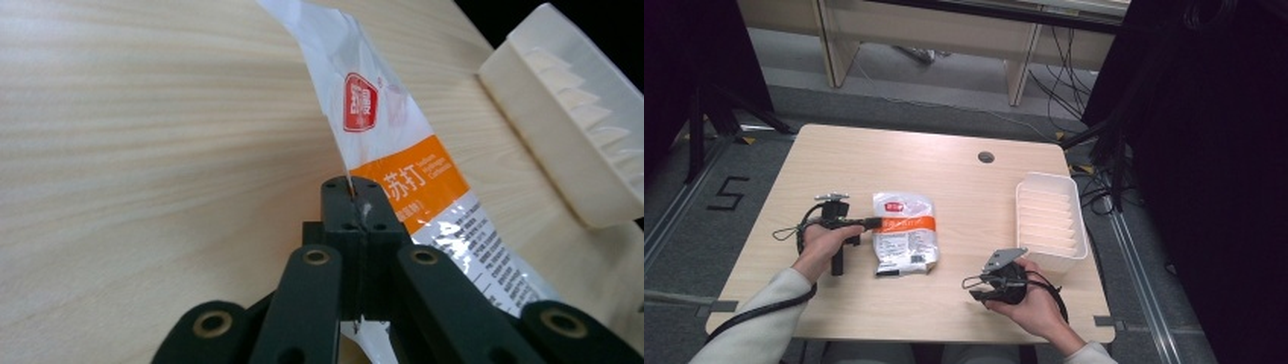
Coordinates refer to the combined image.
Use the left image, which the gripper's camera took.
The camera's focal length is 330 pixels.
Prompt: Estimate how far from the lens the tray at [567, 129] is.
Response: 316 mm.

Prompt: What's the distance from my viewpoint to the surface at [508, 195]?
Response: 275 mm.

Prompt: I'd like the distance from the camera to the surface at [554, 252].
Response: 266 mm.

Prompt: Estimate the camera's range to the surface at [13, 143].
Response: 102 mm.

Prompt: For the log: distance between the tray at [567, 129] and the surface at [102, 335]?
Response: 385 mm.

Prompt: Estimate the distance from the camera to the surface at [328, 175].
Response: 172 mm.

